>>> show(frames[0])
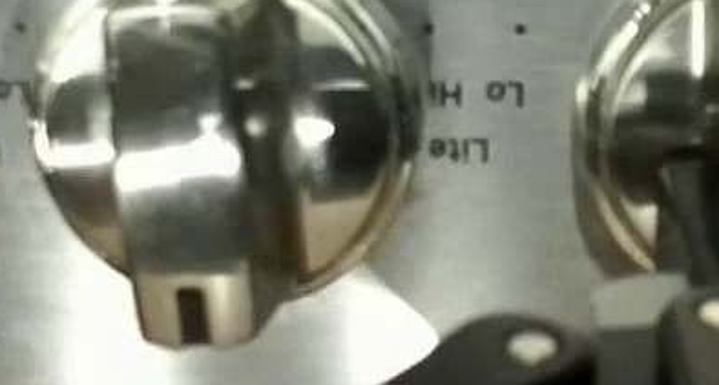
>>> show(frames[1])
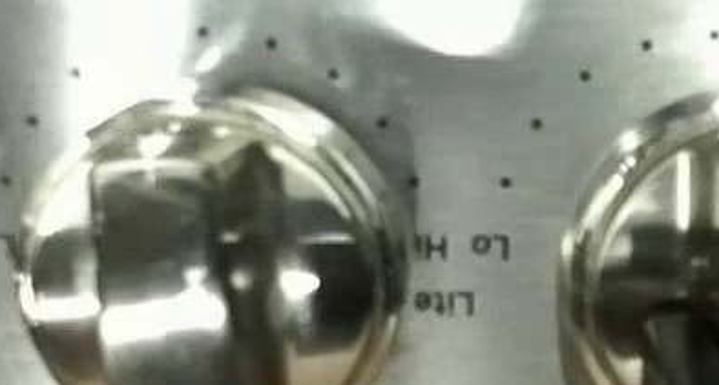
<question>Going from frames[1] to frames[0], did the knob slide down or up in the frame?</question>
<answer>up</answer>
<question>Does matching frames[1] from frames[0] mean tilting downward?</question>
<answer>no</answer>
